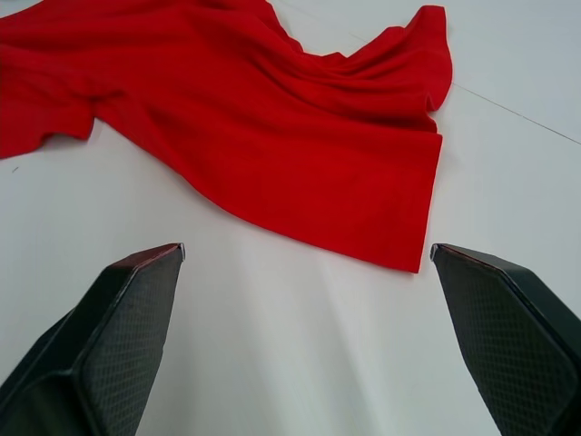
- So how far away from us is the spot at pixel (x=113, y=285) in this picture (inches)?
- Around 3 in.
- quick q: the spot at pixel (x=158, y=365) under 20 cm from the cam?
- Yes.
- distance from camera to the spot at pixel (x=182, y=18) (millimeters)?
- Around 314 mm.
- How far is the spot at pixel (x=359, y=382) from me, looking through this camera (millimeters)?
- Around 160 mm.
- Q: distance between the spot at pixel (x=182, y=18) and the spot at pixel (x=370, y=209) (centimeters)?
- Around 25 cm.
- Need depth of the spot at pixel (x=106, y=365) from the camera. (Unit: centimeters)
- Around 6 cm.
